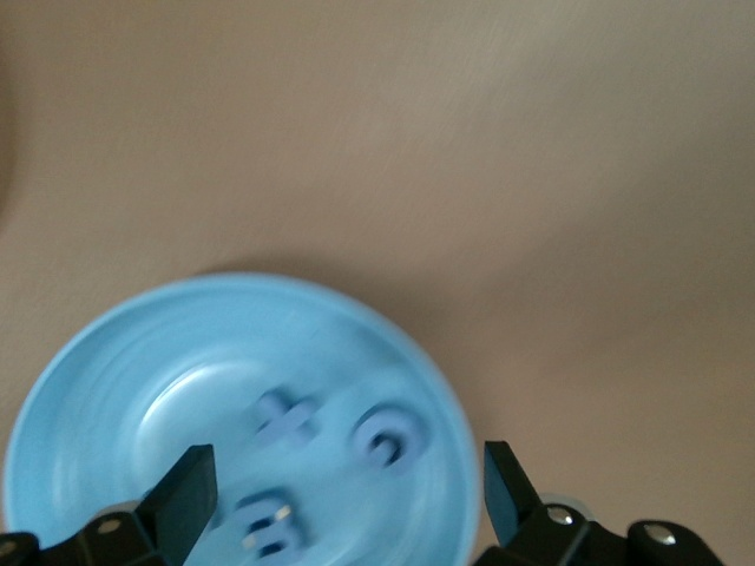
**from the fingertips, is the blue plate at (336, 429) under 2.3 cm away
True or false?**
False

